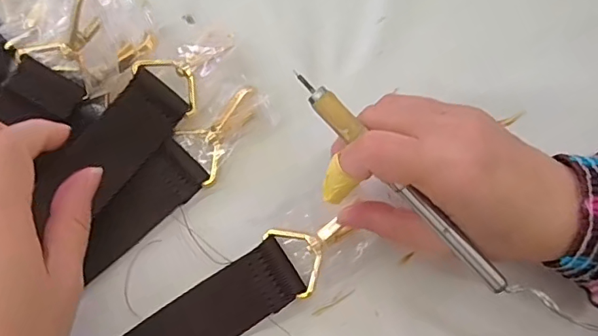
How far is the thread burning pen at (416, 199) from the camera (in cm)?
23.6
